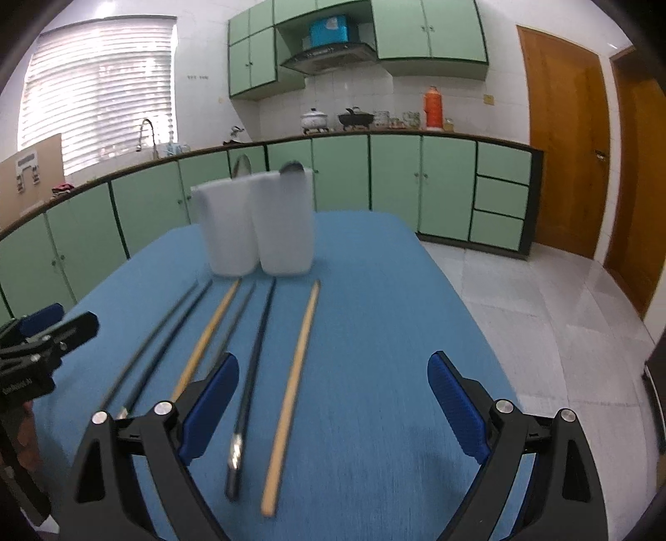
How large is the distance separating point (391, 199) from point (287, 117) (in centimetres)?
156.7

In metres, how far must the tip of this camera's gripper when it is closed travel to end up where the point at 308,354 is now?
0.072

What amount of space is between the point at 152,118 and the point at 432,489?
2.433m

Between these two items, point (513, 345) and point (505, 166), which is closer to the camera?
point (513, 345)

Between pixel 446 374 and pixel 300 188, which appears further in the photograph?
pixel 300 188

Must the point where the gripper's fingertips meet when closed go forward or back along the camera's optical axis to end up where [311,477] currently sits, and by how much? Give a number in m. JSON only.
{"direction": "back", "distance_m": 0.019}

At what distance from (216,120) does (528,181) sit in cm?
263.1

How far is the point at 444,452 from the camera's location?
0.377 feet

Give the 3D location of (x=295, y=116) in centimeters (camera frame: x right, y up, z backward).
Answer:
(-38.4, 172.2, -220.9)

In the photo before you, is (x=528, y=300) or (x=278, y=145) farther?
(x=278, y=145)

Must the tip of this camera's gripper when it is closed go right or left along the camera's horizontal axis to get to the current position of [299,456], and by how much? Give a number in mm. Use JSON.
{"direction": "left", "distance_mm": 20}

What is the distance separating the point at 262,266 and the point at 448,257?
144.8cm

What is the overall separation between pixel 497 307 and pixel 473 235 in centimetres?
69.3

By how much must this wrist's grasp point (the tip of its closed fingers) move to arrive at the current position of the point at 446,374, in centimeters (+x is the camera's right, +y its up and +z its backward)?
(4.3, 0.2, 4.1)

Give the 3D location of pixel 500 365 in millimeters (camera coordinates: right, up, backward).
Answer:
(134, -65, -166)

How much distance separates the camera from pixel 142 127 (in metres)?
1.141

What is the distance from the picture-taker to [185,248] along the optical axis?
434 millimetres

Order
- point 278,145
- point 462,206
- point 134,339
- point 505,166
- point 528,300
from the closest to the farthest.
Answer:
point 134,339 → point 528,300 → point 505,166 → point 462,206 → point 278,145

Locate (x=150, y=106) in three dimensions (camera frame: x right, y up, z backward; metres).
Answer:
(-1.469, 1.434, -1.279)

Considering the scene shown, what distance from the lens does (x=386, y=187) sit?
65.72 inches

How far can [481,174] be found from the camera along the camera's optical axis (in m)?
1.308

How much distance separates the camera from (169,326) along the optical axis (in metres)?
0.228

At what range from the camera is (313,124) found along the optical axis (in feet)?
6.082

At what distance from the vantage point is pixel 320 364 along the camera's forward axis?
7.31 inches

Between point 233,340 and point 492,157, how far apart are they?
169.4 centimetres

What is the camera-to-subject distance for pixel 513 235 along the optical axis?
4.523ft

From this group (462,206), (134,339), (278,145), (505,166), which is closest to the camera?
(134,339)
